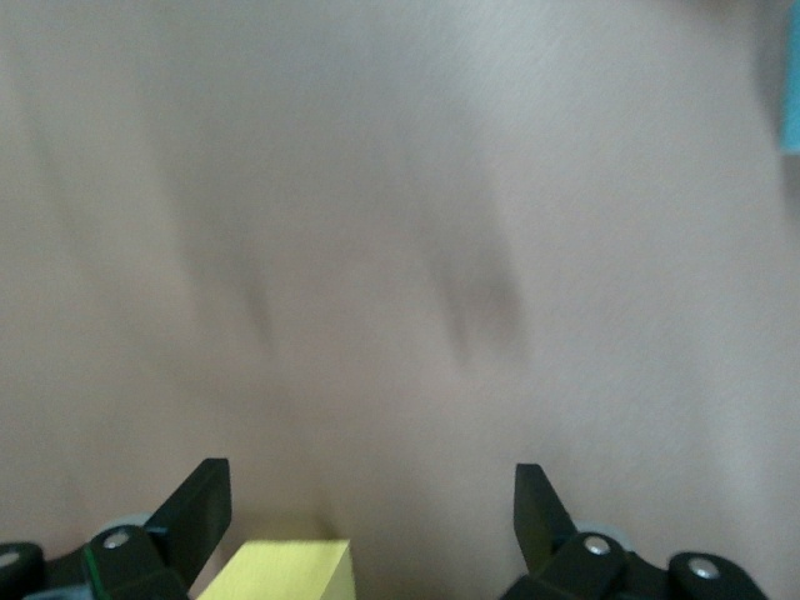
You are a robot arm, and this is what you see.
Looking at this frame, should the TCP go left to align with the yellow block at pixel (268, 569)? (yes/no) Yes.
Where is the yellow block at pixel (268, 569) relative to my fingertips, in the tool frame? Left: 5.6 cm, then down: 7.1 cm, then forward: 6.2 cm.
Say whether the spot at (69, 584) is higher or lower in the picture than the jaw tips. Lower.
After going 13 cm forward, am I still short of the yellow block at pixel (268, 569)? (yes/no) No.
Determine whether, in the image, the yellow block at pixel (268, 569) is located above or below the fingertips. Below.
